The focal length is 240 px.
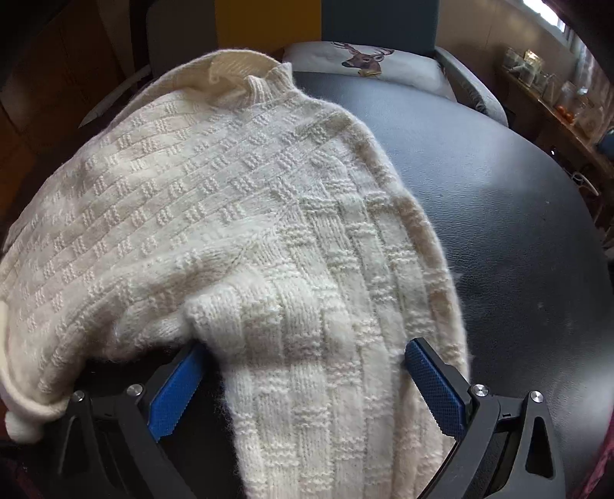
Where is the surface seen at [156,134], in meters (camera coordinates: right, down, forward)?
(-0.121, -0.109, 0.139)

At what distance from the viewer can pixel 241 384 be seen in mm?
96

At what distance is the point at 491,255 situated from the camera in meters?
0.130

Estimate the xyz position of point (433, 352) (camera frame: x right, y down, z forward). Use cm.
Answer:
(5.7, 3.7, 9.0)

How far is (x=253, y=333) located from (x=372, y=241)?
3.10 inches

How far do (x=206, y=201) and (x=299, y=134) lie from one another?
0.087 m

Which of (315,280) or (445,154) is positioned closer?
(315,280)

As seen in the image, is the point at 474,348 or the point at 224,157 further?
the point at 224,157

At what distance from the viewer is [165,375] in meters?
0.074

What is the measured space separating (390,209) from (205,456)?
0.582ft

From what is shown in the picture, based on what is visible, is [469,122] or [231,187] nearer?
[231,187]

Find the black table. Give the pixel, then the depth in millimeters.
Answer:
[480, 200], 150 millimeters

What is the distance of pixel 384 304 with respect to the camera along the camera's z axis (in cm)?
11.4

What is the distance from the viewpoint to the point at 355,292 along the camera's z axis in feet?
0.380

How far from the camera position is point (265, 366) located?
100mm

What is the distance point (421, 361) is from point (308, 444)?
0.064m

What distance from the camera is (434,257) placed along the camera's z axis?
0.390 feet

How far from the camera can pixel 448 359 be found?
0.332 ft
